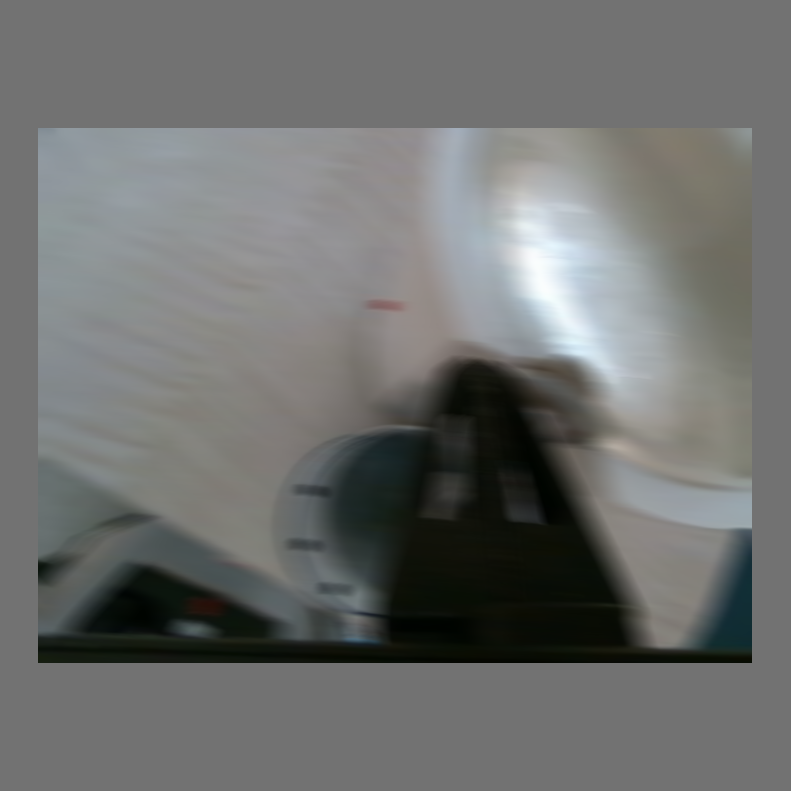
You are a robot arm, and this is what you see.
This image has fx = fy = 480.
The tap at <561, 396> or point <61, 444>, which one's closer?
The tap at <561, 396>
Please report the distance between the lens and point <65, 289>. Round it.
14 inches
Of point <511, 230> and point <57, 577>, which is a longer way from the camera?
Point <57, 577>
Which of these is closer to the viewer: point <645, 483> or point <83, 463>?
Point <645, 483>
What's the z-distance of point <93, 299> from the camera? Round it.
14 inches
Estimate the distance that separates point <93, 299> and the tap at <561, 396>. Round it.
14 inches
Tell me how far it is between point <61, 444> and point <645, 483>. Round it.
15 inches
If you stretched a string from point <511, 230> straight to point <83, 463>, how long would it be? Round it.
13 inches
